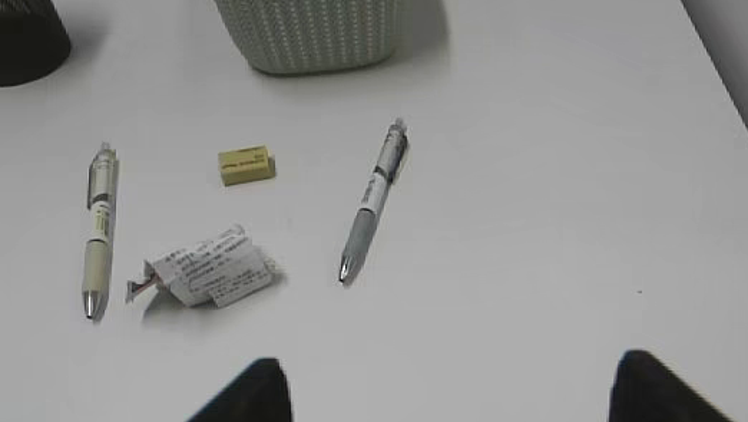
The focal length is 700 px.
Compared with the right side of the image, does the left side show less or more of the yellow eraser located at (244, 165)?
(A) less
(B) more
Answer: (B) more
The arm sets a ruler down so it separates the yellow eraser located at (244, 165) from the pen located at (396, 142). Which side of the ruler is the pen located at (396, 142) on in the image, right or left?
(A) left
(B) right
Answer: (B) right
